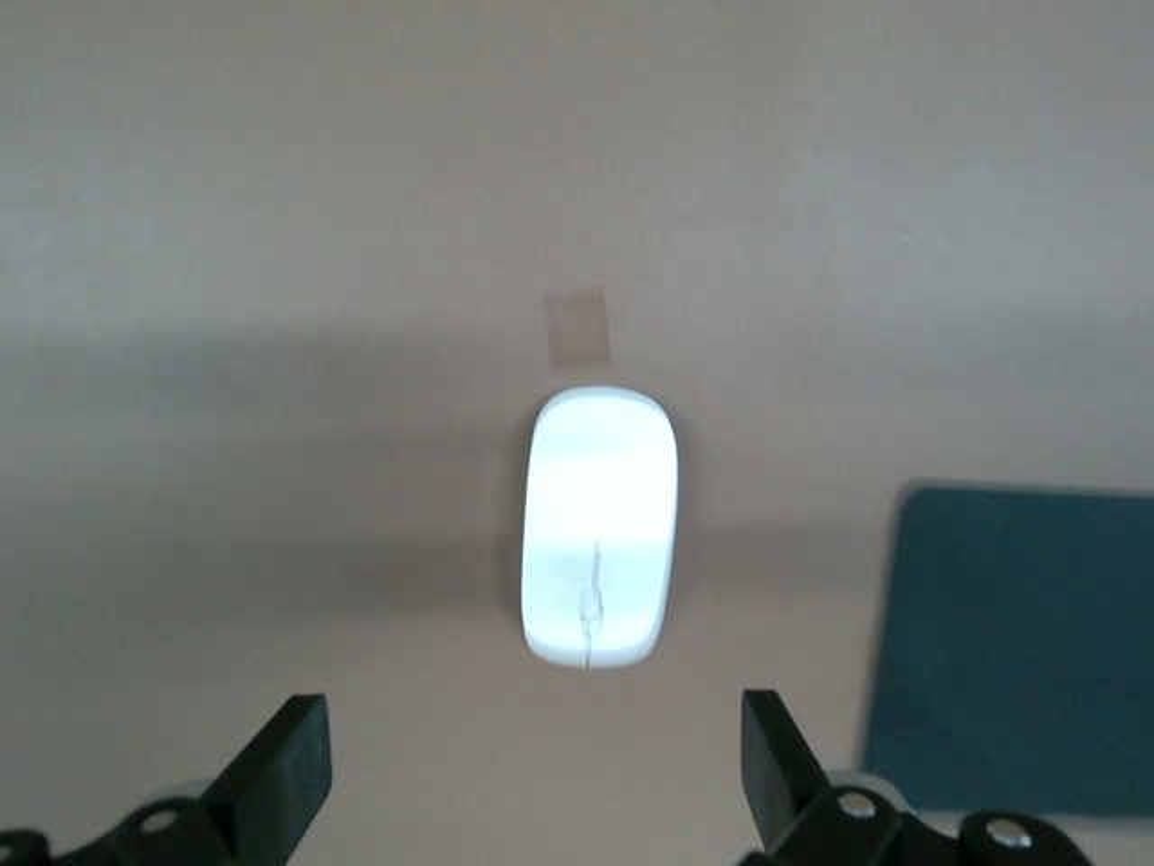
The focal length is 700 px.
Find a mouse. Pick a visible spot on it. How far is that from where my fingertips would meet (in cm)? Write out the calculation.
Where the fingertips would meet: pixel (538, 705), depth ≈ 16.4 cm
Mouse: pixel (601, 527), depth ≈ 28.2 cm
Ahead = object depth - fingertip depth = 28.2 - 16.4 = 11.8 cm
Right of the fingertips ≈ 1.8 cm
Down from the fingertips ≈ -2.7 cm
Total distance = √(ahead² + right² + down²) = √(11.8² + 1.8² + (-2.7)²) = 12.2 cm
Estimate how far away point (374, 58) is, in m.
0.252
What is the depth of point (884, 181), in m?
0.268
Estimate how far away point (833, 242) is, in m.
0.272
